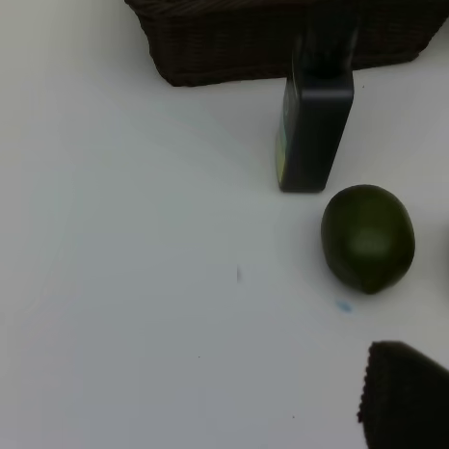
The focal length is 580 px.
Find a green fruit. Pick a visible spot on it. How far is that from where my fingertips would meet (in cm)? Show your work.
Where the fingertips would meet: at (166, 363), depth ~ 12.4 cm
Green fruit: at (366, 231), depth ~ 37.1 cm
Ahead = object depth - fingertip depth = 37.1 - 12.4 = 24.7 cm
Right of the fingertips ~ 13.3 cm
Down from the fingertips ~ -2.4 cm
Straight-line distance = sqrt(ahead**2 + right**2 + down**2) = sqrt(24.7**2 + 13.3**2 + (-2.4)**2) = 28.2 cm
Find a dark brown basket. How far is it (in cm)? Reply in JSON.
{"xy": [212, 35], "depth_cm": 46.1}
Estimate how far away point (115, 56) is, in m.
0.55
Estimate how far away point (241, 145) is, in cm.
47.7
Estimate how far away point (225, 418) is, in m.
0.35
